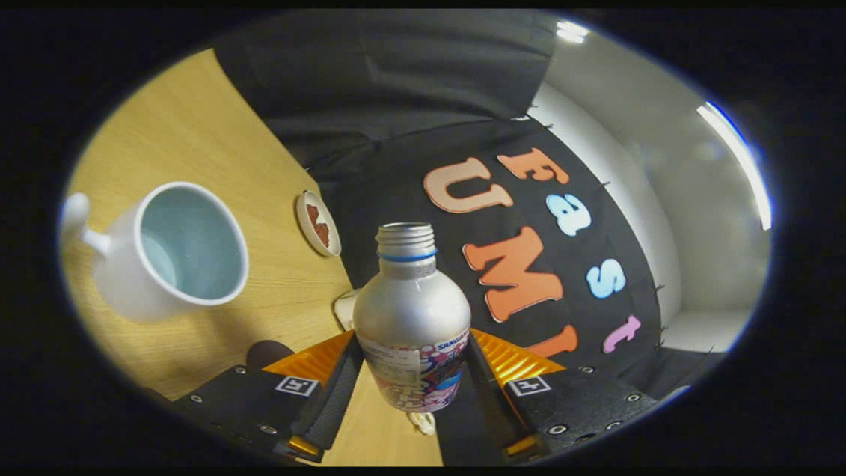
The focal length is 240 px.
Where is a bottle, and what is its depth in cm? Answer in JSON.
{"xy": [413, 311], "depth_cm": 10.7}
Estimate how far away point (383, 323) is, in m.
0.11
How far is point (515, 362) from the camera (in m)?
0.10
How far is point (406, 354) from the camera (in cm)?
10.7
